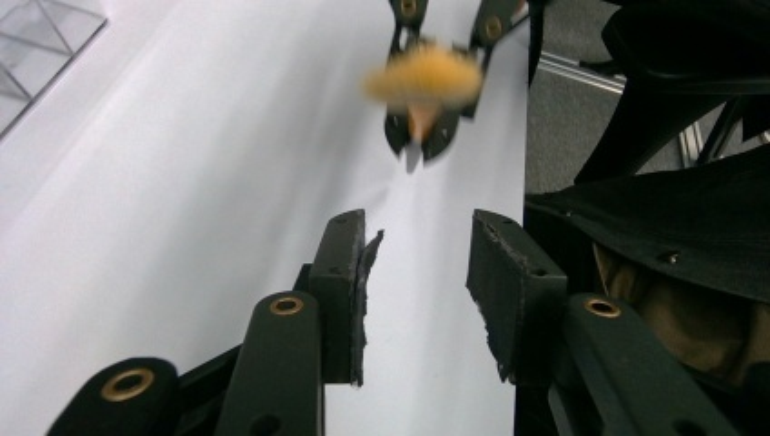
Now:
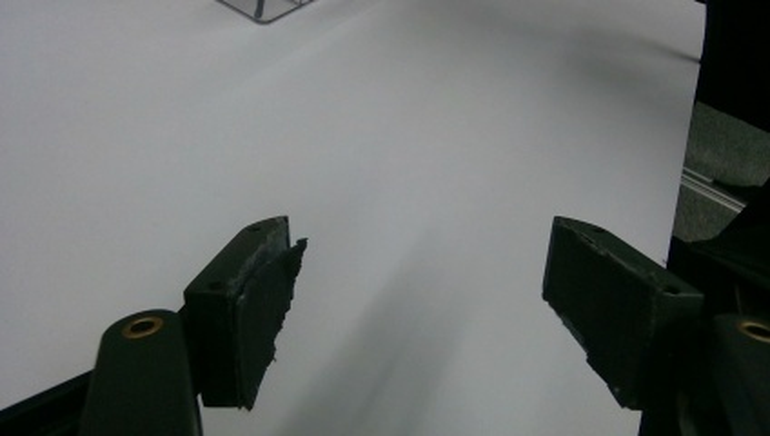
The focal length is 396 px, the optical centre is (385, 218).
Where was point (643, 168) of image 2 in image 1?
[487, 201]
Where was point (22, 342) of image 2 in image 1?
out of view
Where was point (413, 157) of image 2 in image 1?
[235, 294]
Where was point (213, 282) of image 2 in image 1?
on the gripper
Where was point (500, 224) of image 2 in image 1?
hidden
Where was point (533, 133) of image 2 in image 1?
[366, 201]
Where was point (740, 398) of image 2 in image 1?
on the gripper
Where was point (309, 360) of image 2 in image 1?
out of view
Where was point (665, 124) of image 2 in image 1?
[503, 130]
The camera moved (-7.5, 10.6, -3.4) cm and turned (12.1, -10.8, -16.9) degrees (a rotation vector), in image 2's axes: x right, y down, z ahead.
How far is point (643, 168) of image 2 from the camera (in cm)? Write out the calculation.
Match in image 1: (487, 201)
Lens distortion: small
Corrected for the turn = (487, 201) rotated by (-12.1, 10.8, 16.9) degrees = (562, 331)
Disparity in y = 331 − 168 = 163 px
Pixels from centre = 331 − 218 = 113 px
Depth = (focal length × move down − pixels from centre × move ahead) / disparity = (396 × 10.6 − 113 × (-3.4)) / 163 = (4197.6 − (-384.2)) / 163 = 4581.8 / 163 = 28.1 cm
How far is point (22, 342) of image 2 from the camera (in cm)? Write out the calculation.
Match in image 1: out of view, so can't triangulate
Estimated depth ≈ 15.9 cm
